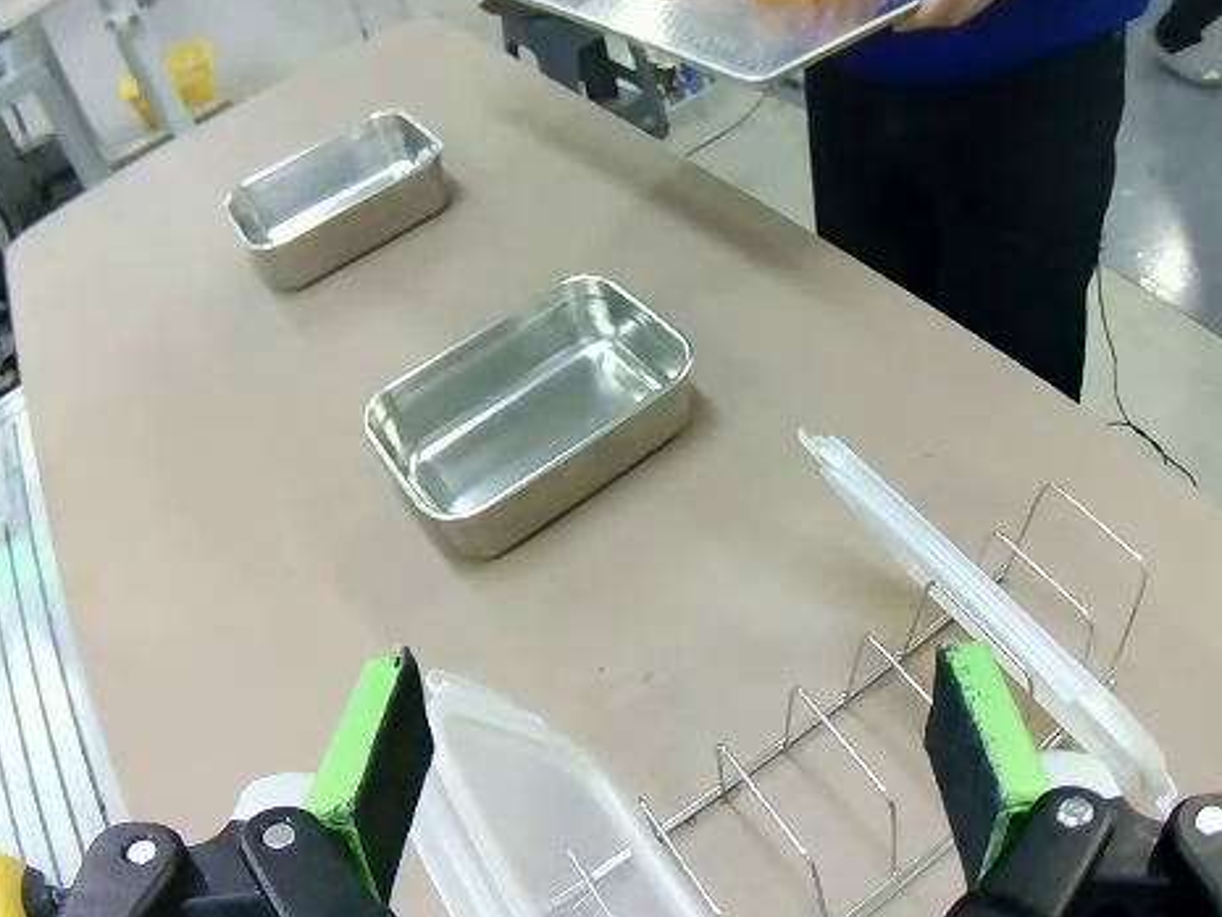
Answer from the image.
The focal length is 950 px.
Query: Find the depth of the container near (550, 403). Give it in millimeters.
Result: 624 millimeters
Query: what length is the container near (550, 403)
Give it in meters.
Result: 0.191 meters
